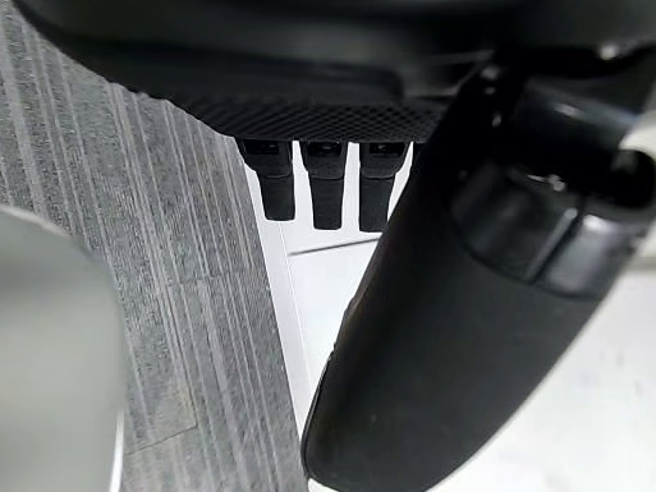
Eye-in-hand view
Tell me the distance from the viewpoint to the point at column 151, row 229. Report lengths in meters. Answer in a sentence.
The estimated depth of the point at column 151, row 229 from the camera is 0.546 meters.
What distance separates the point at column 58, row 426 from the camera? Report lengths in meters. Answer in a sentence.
From the lens, the point at column 58, row 426 is about 0.103 meters away.
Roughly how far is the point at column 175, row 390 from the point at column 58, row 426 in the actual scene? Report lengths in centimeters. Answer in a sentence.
The estimated distance from the point at column 58, row 426 to the point at column 175, row 390 is 48.9 centimeters.
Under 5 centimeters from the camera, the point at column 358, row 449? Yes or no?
No
